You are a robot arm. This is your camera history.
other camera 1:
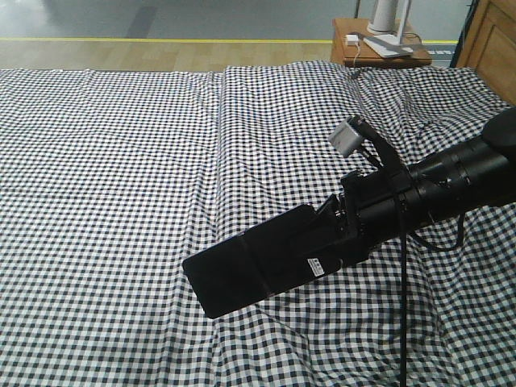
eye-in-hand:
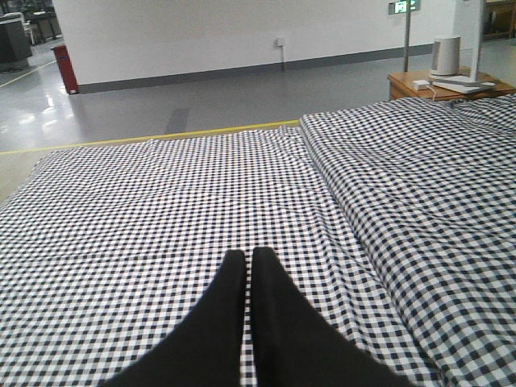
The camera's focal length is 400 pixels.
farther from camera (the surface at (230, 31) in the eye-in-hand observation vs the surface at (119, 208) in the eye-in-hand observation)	The surface at (230, 31) in the eye-in-hand observation
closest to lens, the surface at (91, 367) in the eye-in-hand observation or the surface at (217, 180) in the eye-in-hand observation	The surface at (91, 367) in the eye-in-hand observation
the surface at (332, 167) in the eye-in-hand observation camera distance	1066 mm
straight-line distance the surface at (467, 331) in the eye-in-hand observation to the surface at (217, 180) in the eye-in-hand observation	784 mm
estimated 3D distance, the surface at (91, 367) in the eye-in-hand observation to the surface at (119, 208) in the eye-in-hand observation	526 mm
